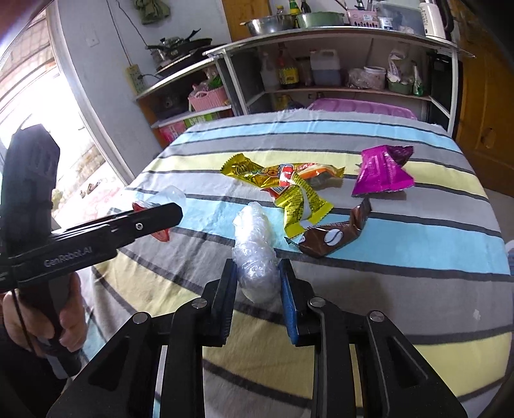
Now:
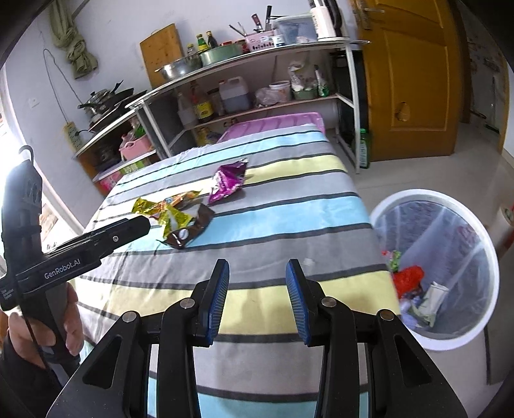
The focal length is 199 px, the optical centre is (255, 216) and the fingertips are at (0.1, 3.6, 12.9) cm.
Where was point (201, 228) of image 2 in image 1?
[357, 230]
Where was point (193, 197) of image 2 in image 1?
[332, 175]
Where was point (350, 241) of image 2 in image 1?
[502, 294]
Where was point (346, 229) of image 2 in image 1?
[500, 279]
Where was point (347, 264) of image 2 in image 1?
[497, 322]
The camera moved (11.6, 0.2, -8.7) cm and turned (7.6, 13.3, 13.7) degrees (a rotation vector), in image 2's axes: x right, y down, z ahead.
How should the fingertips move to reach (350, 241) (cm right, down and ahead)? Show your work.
Same point in image 1: (502, 294)
Lens distortion: too large to triangulate
Estimated depth ≈ 17.7 cm
Right of the camera ≈ 9.3 cm
Down from the camera ≈ 2.5 cm
From the fingertips = (right, down, depth) − fingertips = (9.3, 2.5, 17.7) − (0.1, 3.6, 12.9) = (9.2, -1.1, 4.8) cm
Between the fingers? no
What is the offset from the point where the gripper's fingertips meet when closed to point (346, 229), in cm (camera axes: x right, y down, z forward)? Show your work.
Same point in image 1: (500, 279)
Lens distortion: too large to triangulate
Estimated depth ≈ 18.7 cm
Right of the camera ≈ 9.2 cm
Down from the camera ≈ 1.4 cm
From the fingertips = (right, down, depth) − fingertips = (9.2, 1.4, 18.7) − (0.1, 3.6, 12.9) = (9.1, -2.2, 5.8) cm
Between the fingers? no
